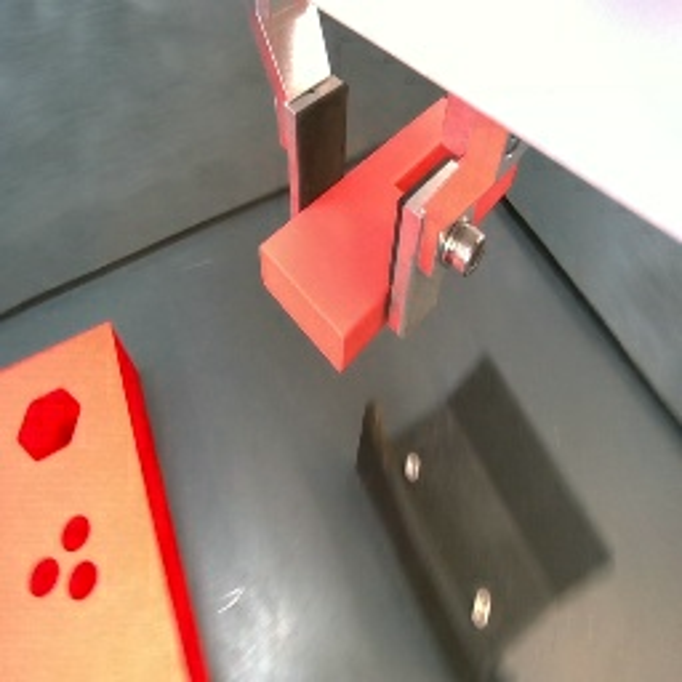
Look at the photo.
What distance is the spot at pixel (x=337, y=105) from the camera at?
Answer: The spot at pixel (x=337, y=105) sits 13.7cm from the camera.
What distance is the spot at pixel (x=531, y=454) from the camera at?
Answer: The spot at pixel (x=531, y=454) sits 26.9cm from the camera.
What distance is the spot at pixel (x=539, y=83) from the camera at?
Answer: The spot at pixel (x=539, y=83) sits 6.7cm from the camera.
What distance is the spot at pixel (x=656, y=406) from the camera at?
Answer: The spot at pixel (x=656, y=406) sits 32.1cm from the camera.
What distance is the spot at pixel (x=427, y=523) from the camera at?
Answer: The spot at pixel (x=427, y=523) sits 27.4cm from the camera.
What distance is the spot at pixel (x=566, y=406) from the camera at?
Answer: The spot at pixel (x=566, y=406) sits 31.9cm from the camera.
